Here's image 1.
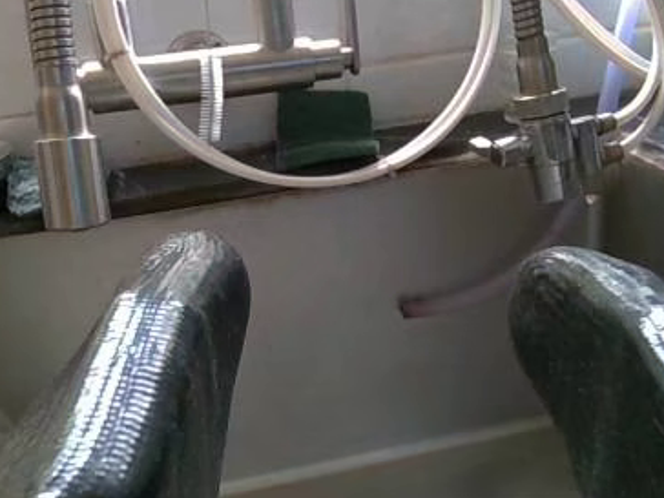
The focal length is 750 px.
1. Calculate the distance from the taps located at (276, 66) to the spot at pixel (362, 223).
Around 11.4 centimetres
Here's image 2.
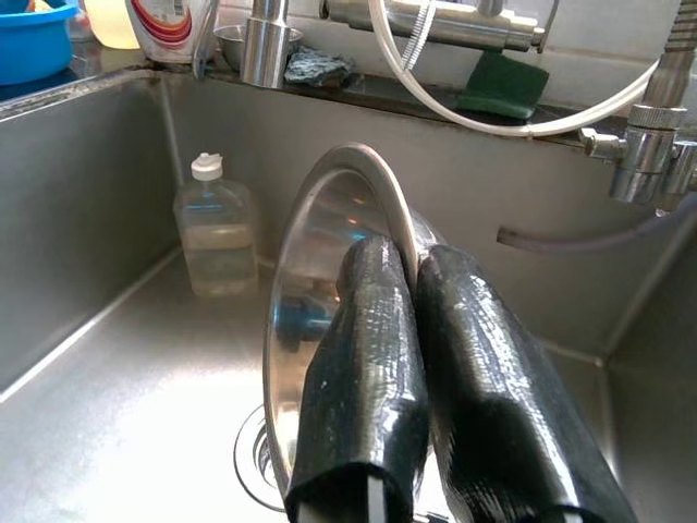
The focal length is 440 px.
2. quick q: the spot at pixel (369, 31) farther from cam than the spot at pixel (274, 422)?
Yes
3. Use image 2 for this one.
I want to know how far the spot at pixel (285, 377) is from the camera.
Around 18.7 centimetres
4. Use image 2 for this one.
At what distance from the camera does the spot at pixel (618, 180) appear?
Around 24.5 centimetres
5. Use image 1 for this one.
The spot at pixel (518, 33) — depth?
Around 33.4 centimetres
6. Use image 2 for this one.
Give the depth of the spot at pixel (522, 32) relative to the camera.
Around 33.9 centimetres
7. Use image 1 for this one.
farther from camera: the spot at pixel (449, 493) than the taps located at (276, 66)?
Yes
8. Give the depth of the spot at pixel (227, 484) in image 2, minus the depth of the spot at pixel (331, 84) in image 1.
-15.1 centimetres
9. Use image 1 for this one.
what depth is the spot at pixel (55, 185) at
Around 25.8 centimetres
